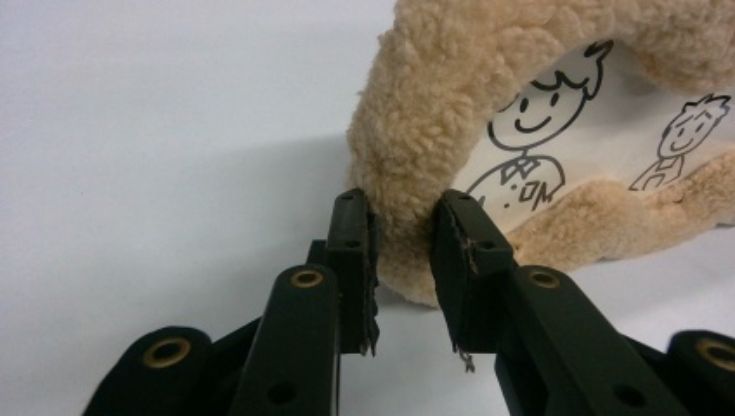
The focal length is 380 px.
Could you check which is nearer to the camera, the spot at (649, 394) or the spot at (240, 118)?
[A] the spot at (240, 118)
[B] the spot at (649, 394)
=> B
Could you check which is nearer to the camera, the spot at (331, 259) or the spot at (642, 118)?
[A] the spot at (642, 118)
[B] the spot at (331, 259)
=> B
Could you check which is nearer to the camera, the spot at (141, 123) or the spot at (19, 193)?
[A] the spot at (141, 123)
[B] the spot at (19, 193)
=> B
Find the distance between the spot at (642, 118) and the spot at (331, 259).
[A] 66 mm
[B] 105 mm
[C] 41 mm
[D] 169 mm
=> B
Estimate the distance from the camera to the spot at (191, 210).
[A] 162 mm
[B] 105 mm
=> A
